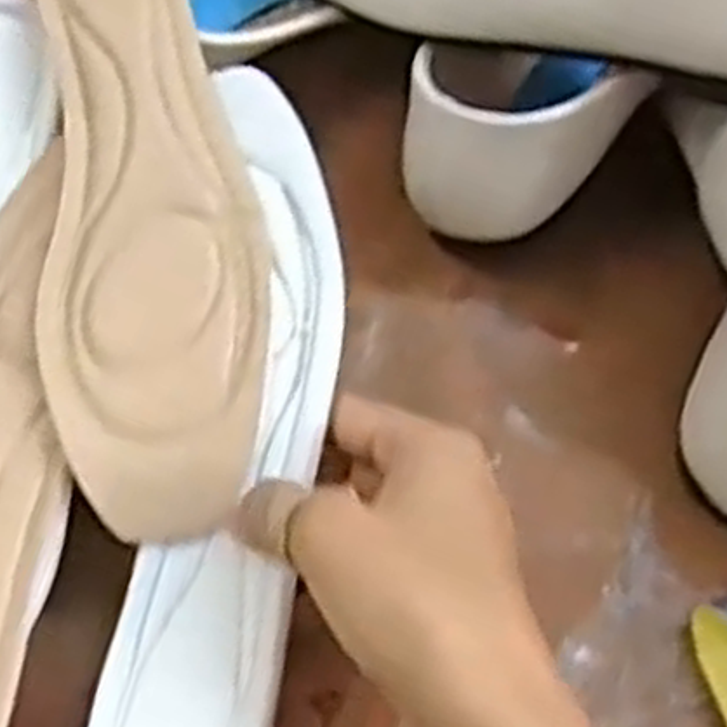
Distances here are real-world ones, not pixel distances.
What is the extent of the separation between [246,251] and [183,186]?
3.1 cm

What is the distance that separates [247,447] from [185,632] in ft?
0.189

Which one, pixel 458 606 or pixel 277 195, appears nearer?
pixel 458 606

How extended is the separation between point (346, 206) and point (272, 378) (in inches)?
4.42

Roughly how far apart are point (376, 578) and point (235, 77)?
181 millimetres

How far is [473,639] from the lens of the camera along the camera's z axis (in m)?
0.320

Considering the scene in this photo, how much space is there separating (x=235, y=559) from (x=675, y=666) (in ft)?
0.495

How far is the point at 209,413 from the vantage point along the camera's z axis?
39.5 centimetres

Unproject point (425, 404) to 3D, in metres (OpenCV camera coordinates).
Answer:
(0.021, 0.014, 0.467)

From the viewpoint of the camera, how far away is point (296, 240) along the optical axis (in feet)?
1.332

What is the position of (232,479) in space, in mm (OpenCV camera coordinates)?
(-40, 35, 392)

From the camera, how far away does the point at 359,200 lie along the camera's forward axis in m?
0.487

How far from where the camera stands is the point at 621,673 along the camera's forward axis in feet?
1.438

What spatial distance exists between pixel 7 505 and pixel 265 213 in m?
0.123

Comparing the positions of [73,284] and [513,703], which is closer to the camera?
[513,703]

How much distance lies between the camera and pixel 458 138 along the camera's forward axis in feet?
1.433

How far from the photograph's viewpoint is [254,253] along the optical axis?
15.78 inches

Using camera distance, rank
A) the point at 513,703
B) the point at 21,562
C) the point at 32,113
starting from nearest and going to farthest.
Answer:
the point at 513,703 → the point at 21,562 → the point at 32,113

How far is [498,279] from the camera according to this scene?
0.484 meters

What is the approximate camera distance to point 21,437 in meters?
0.402

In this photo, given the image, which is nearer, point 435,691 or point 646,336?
point 435,691

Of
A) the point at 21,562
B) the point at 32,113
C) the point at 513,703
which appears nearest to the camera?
the point at 513,703

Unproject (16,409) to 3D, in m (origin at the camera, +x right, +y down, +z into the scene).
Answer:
(-0.112, 0.015, 0.405)
